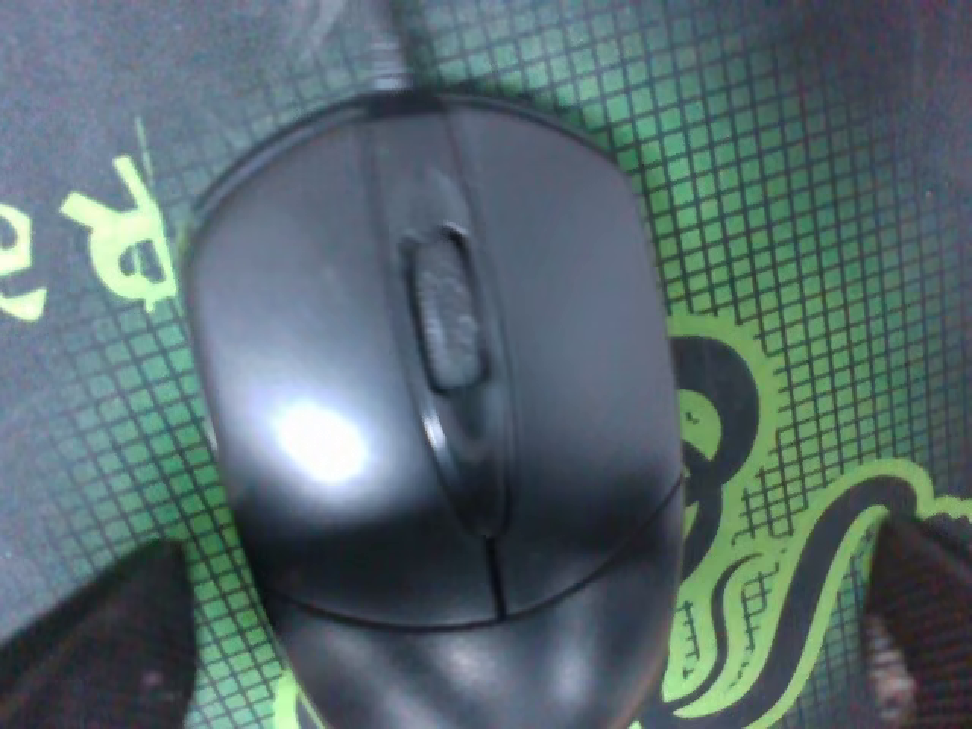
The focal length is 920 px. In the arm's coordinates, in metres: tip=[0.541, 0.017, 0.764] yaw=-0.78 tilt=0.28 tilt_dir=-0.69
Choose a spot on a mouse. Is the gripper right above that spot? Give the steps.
Mouse: pixel (427, 310)
Spot straight below the gripper: (519, 594)
Gap right in the image ≈ -0.011 m
Gap up in the image ≈ 0.041 m
Image right, in the arm's axes = (cos(yaw), sin(yaw)) = (cos(-0.78), sin(-0.78)) = (0.711, -0.703)
Image up, in the arm's axes = (-sin(yaw), cos(yaw)) = (0.703, 0.711)
Move = gap right * image right + gap up * image up = -0.011 * (0.711, -0.703) + 0.041 * (0.703, 0.711) = (0.021, 0.037) m
Goal = tip + move = (0.541, 0.017) + (0.021, 0.037) = (0.562, 0.054) m
Distance to move = sqrt(0.021^2 + 0.037^2) = 0.043 m
Lined up (within 0.02 m)? 0.043 >= 0.02, so no
